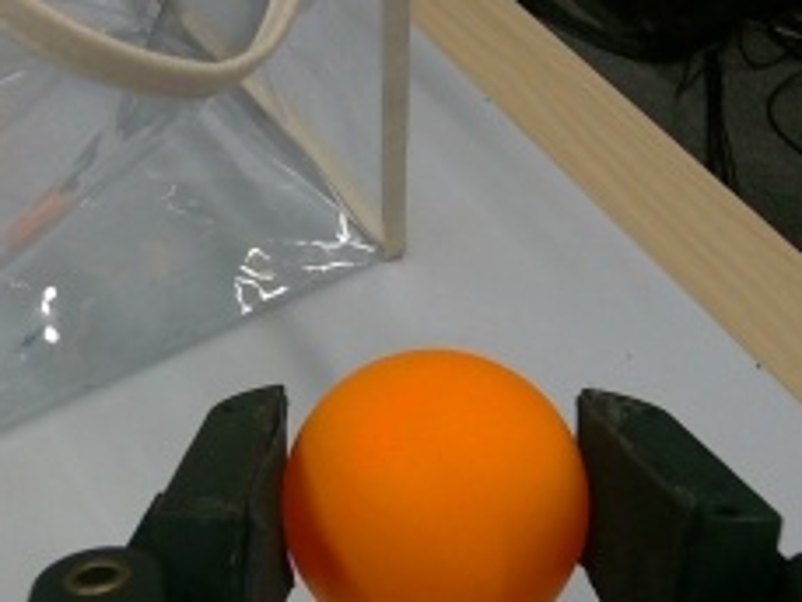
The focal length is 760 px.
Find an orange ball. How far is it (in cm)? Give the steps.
Location: (436, 502)
Edges: (285, 504), (590, 504)
Span in pixels = 590 − 285 = 305 px
Real span ≈ 3.5 cm
Depth = focal length × real span / span in pixels = 760 × 3.5 / 305 = 8.7 cm
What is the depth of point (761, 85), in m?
1.487
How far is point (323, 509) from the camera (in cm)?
8.4
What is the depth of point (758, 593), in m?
0.072
